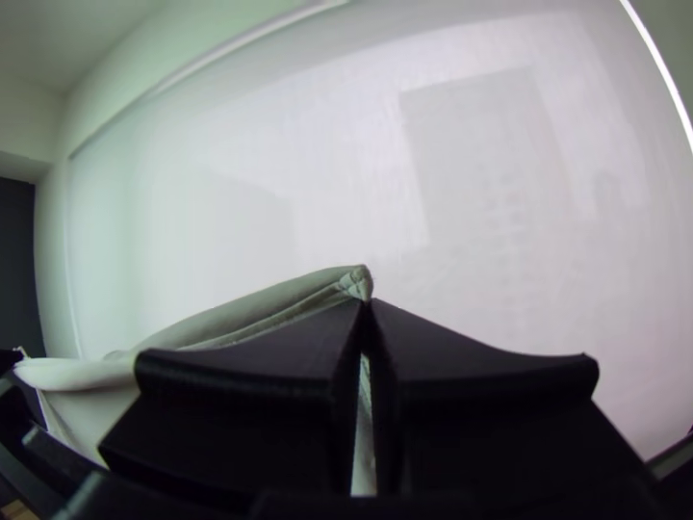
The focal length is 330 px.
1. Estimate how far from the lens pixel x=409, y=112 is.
54.8 centimeters
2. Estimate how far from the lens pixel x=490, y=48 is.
49.4 centimeters
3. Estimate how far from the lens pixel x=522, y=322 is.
48.7 centimeters
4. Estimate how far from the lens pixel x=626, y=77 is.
39.8 centimeters
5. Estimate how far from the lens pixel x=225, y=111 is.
68.6 centimeters
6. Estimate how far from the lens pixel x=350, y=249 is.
58.4 centimeters
